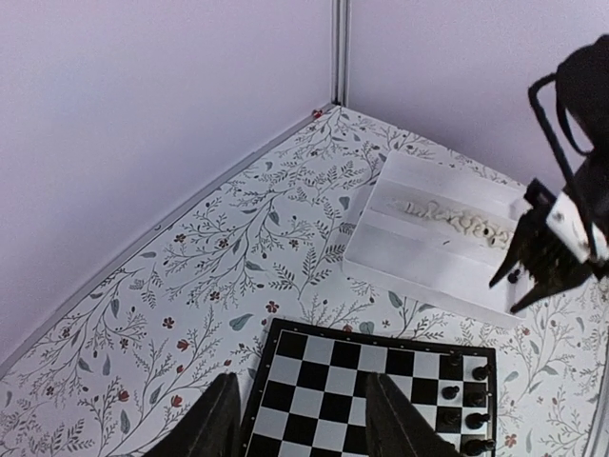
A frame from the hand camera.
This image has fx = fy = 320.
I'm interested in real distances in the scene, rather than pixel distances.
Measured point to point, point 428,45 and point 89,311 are 78.3 centimetres apart.
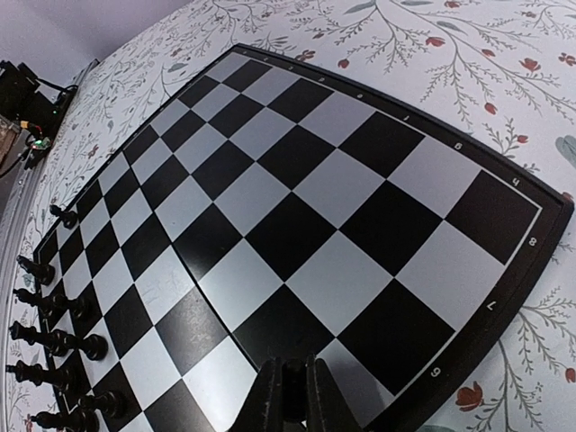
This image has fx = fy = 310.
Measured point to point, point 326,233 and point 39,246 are 26.9 centimetres apart.
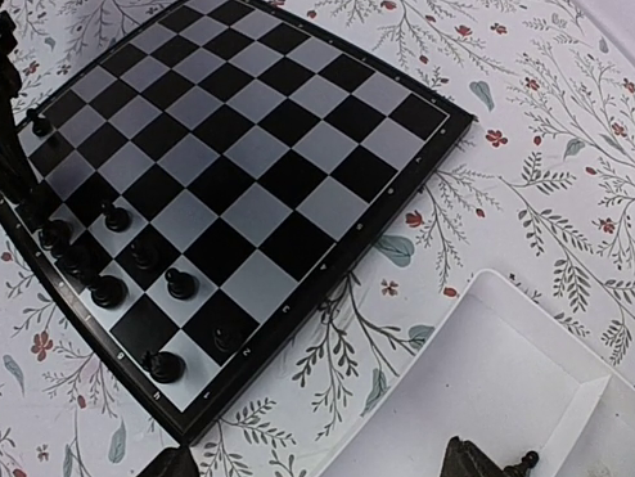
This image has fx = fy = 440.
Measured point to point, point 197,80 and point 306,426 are 24.9 centimetres apart.
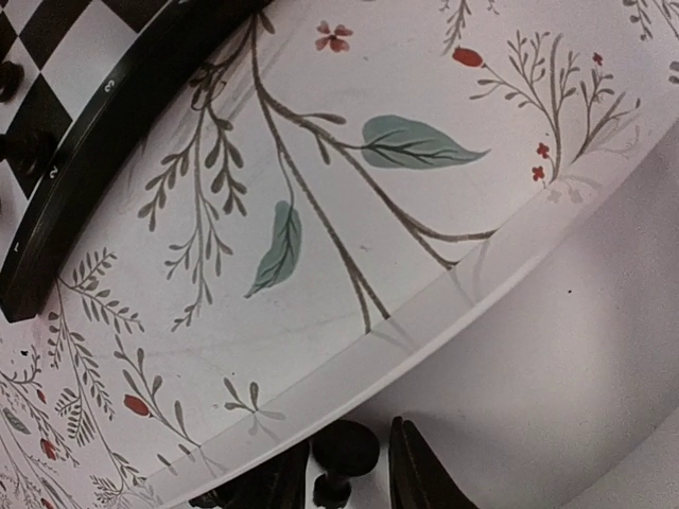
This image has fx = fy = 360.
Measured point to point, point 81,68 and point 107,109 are 2.2 centimetres apart.
